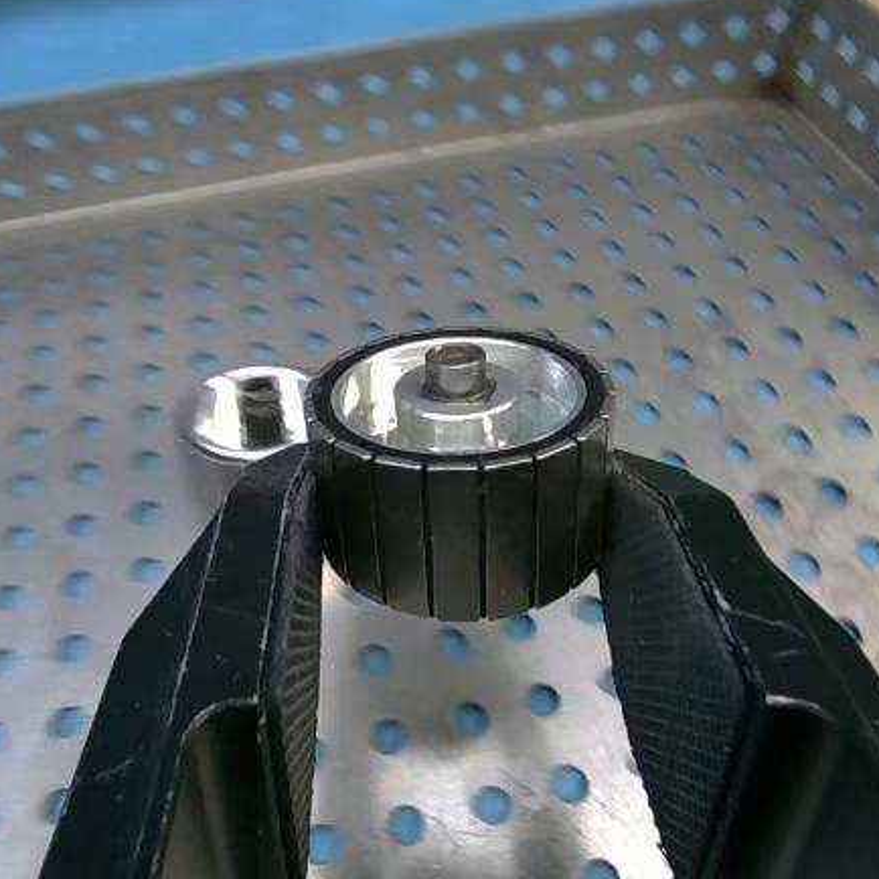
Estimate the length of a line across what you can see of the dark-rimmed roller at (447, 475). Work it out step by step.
Real size ≈ 3.2 cm
Edges: (318, 475), (606, 475)
Size in pixels = 606 - 318 = 288 px
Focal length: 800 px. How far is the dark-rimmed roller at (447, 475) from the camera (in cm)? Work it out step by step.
Distance from the camera = focal length * real size / size in pixels = 800 * 3.2 / 288 = 8.9 cm
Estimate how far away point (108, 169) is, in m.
0.256
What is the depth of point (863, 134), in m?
0.252
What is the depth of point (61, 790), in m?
0.142
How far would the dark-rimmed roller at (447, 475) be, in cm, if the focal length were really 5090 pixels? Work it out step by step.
Distance from the camera = focal length * real size / size in pixels = 5090 * 3.2 / 288 = 56.6 cm
